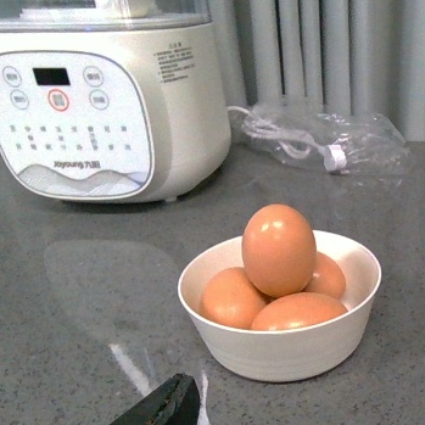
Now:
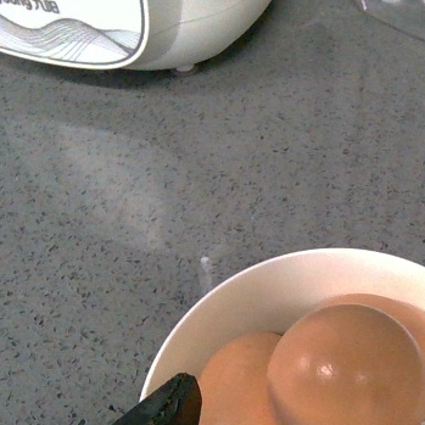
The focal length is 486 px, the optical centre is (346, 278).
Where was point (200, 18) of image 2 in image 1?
[182, 165]
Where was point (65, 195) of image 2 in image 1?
[105, 260]
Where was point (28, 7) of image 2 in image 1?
[81, 167]
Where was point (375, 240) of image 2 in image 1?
hidden
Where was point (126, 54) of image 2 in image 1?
[138, 186]
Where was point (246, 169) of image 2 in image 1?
[218, 238]
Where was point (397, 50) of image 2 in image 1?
[306, 179]
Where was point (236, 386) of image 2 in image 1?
[228, 276]
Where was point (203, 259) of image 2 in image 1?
hidden
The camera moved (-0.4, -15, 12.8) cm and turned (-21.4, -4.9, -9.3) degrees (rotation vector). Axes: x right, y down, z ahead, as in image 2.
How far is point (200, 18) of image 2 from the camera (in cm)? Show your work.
In image 1: (182, 165)
Lens distortion: small
With the camera's turn undone = (182, 165) rotated by (21.4, 4.9, 9.3) degrees = (241, -77)
Shift in y = -77 - 18 = -95 px
Pixels from centre = -77 - 278 = -355 px
Depth = (focal length · move down - pixels from centre · move ahead) / shift = (486 · (-15) - (-355) · 12.8) / (-95) = (-7290 - (-4544)) / (-95) = -2746 / (-95) = 28.9 cm
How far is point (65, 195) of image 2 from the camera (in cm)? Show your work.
In image 1: (105, 260)
Lens distortion: small
With the camera's turn undone = (105, 260) rotated by (21.4, 4.9, 9.3) degrees = (155, 32)
Shift in y = 32 - 195 = -163 px
Pixels from centre = 32 - 278 = -246 px
Depth = (focal length · move down - pixels from centre · move ahead) / shift = (486 · (-15) - (-246) · 12.8) / (-163) = (-7290 - (-3148.8)) / (-163) = -4141.2 / (-163) = 25.4 cm
